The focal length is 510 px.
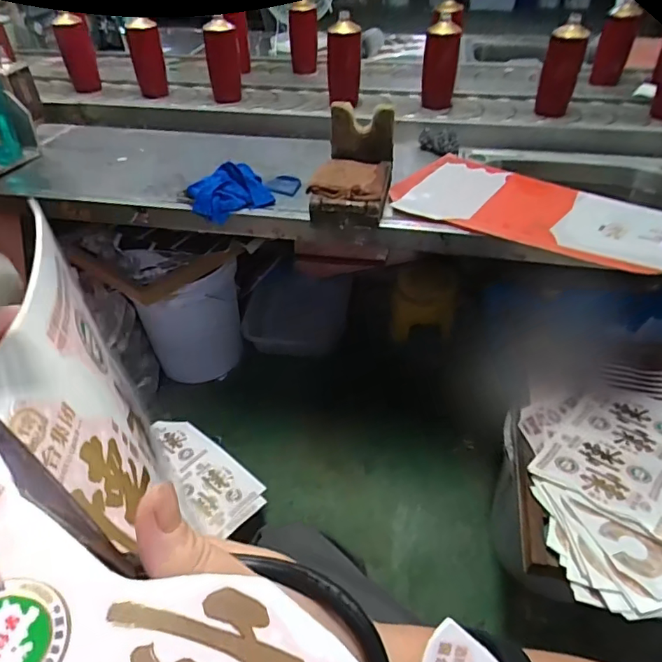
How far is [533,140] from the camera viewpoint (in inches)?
43.54

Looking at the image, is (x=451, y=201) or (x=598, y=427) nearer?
(x=598, y=427)

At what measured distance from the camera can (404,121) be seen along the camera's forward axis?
1.17 metres

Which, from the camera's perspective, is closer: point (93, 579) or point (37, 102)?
point (93, 579)

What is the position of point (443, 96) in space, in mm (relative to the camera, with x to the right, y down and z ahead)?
(265, -552, 1201)

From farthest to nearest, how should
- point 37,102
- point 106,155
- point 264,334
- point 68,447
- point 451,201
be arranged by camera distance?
point 264,334
point 37,102
point 106,155
point 451,201
point 68,447

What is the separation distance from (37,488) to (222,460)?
3.467 feet

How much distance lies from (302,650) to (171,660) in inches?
1.62

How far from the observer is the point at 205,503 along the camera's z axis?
1110mm

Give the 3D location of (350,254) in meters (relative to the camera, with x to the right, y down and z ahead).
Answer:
(0.063, -0.249, 1.655)

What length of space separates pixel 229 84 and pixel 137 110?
246 millimetres

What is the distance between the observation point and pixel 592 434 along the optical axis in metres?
0.88

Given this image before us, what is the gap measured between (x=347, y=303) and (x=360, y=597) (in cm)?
117.9

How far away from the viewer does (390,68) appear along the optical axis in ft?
4.90

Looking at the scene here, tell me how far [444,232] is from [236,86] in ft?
2.56

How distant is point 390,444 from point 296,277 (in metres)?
0.64

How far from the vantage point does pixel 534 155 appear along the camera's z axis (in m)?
1.09

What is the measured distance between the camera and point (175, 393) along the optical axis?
1467 mm

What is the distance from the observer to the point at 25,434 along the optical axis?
17.7 cm

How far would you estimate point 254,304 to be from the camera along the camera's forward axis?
165.2 cm

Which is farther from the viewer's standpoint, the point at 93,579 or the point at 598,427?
the point at 598,427

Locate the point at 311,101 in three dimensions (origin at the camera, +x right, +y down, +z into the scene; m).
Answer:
(-0.049, -0.584, 1.299)

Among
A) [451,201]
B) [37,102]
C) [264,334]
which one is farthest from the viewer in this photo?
[264,334]
